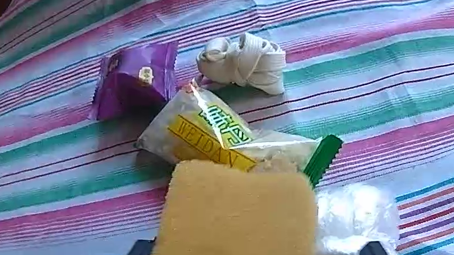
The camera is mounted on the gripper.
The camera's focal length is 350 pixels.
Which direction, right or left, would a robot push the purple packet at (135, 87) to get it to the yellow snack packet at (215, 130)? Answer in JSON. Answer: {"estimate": "right"}
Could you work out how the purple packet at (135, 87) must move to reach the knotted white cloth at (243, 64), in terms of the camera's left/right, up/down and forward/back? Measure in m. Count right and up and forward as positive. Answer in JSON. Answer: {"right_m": 0.069, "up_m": 0.010, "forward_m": -0.010}
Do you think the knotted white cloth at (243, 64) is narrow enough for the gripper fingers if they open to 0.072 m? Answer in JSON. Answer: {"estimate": true}
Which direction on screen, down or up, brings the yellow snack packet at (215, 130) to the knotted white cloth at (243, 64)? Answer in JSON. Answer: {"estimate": "up"}
